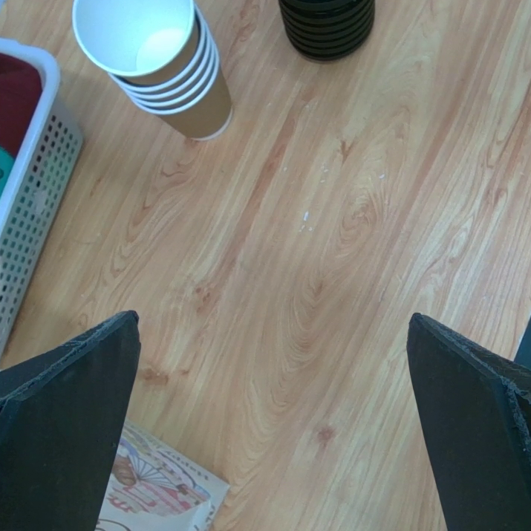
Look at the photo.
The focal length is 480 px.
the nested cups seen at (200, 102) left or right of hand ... Left
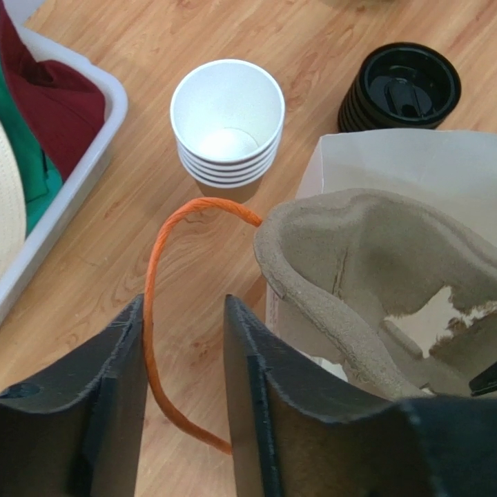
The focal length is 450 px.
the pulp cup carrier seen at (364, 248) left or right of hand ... Right
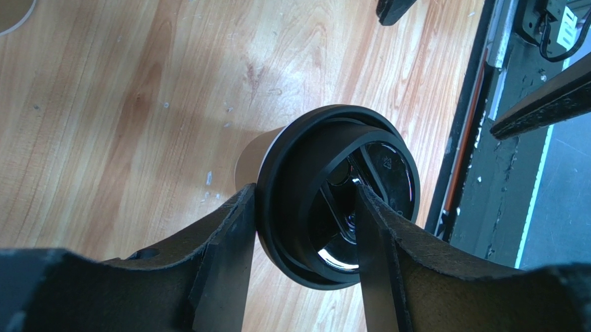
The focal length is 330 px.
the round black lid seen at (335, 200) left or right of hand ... Right
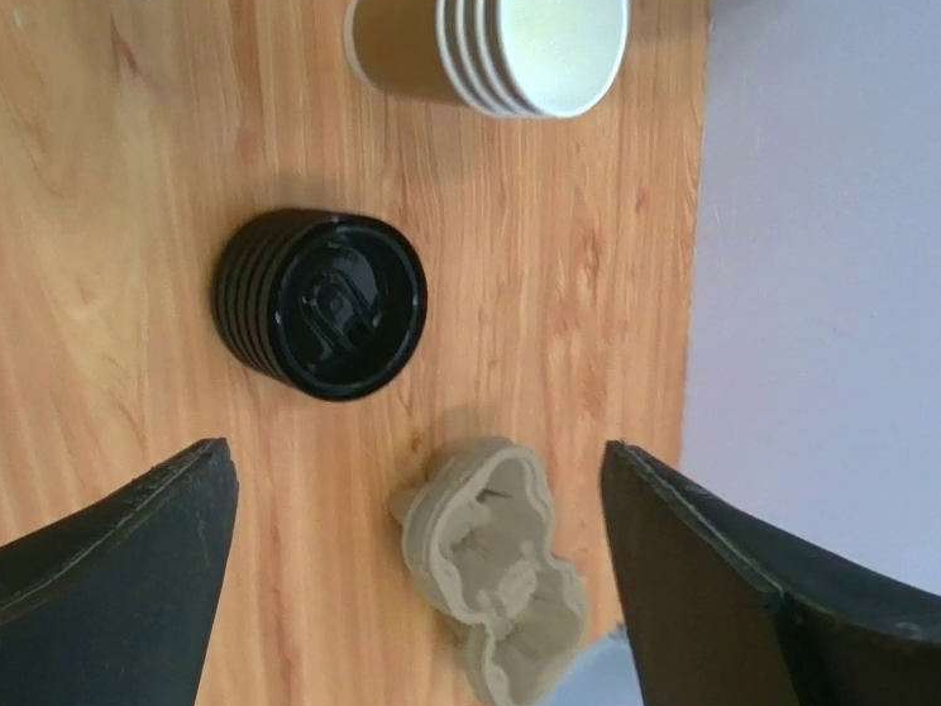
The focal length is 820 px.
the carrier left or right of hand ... Right
